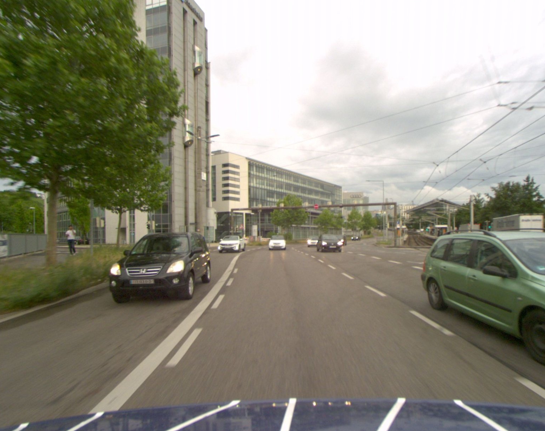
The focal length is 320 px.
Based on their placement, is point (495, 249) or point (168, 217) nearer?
point (495, 249)

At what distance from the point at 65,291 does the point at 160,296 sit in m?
3.03

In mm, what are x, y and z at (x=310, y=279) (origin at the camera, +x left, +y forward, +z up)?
(-1456, 11793, -2382)

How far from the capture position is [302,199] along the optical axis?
67.2m

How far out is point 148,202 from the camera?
68.5 feet

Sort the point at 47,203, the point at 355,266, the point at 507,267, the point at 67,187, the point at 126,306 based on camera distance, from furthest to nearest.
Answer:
1. the point at 355,266
2. the point at 67,187
3. the point at 47,203
4. the point at 126,306
5. the point at 507,267

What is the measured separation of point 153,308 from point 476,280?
6.63m

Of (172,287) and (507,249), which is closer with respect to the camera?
(507,249)

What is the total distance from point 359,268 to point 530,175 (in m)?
63.5

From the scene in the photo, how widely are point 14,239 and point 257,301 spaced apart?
18431 millimetres

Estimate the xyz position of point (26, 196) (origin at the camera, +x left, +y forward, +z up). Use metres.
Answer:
(6.21, 8.67, 0.46)

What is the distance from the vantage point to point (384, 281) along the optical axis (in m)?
10.6

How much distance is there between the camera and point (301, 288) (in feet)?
32.0

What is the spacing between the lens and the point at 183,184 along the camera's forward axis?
180 ft

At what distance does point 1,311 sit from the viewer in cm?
697

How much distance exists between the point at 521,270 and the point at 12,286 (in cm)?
1070

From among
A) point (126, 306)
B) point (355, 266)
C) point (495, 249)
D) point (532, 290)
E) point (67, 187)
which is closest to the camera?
point (532, 290)

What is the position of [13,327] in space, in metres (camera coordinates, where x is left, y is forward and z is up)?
(5.12, 6.64, -2.25)

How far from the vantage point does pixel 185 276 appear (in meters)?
7.62

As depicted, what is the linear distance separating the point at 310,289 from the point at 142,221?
51585 mm

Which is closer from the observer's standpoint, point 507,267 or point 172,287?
point 507,267

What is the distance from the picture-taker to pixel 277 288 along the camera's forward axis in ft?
31.9

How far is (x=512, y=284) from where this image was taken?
4177 millimetres
